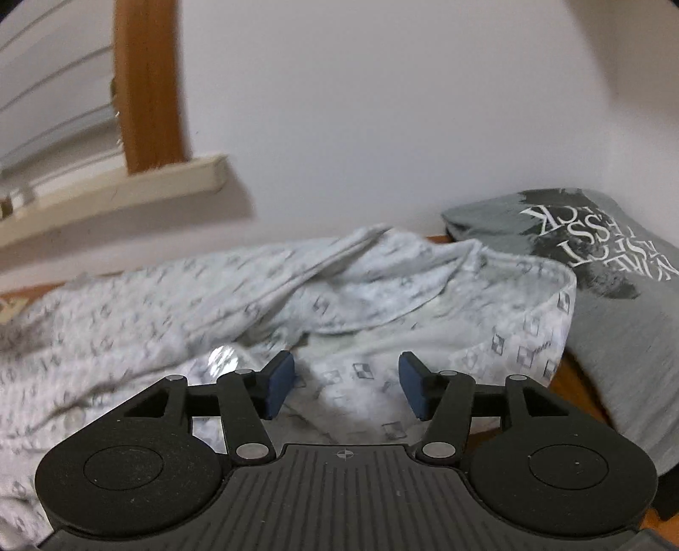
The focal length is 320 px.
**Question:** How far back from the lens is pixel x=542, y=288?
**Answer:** It's about 0.186 m away.

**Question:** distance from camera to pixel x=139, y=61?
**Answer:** 0.197 m, roughly.

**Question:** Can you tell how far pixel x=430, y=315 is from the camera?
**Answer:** It's about 0.224 m away.

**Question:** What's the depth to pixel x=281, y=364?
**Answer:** Roughly 0.113 m from the viewpoint.

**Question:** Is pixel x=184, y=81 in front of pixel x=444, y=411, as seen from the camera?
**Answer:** no

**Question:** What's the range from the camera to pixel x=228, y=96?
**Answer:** Somewhere near 0.249 m.

